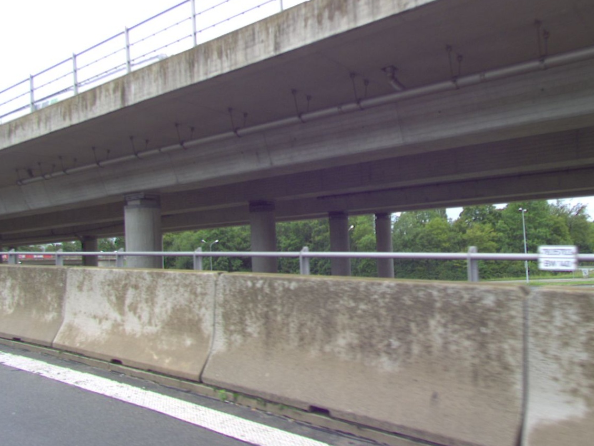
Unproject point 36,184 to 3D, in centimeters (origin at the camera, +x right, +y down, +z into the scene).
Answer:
(-898, -131, 1903)

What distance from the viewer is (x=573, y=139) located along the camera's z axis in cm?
1563

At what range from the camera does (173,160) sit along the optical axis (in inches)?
640

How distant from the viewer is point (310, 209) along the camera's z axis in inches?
1282

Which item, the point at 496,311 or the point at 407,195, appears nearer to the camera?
the point at 407,195

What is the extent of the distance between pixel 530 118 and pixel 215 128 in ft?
26.1

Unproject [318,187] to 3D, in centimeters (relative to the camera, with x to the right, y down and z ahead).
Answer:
(96, -147, 2218)

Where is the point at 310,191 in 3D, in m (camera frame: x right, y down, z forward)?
(0.59, -1.29, 22.54)

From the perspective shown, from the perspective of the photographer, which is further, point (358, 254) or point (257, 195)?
point (257, 195)

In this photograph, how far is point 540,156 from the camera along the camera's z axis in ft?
53.4

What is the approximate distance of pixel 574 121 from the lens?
386 inches

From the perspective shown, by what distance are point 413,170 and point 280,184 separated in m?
6.64

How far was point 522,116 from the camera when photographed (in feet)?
31.7

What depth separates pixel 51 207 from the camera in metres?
21.7

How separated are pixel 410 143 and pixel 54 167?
13194 millimetres

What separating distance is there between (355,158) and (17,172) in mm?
13282

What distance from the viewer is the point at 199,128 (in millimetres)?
14031

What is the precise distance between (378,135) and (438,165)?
302 inches

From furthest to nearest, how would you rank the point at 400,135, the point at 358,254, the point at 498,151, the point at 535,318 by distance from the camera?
the point at 535,318 > the point at 498,151 > the point at 400,135 > the point at 358,254

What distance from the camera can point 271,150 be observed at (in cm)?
1376

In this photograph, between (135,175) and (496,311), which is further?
(496,311)

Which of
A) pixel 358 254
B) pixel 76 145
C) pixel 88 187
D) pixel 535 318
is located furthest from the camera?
pixel 535 318

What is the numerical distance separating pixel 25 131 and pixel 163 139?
355 cm
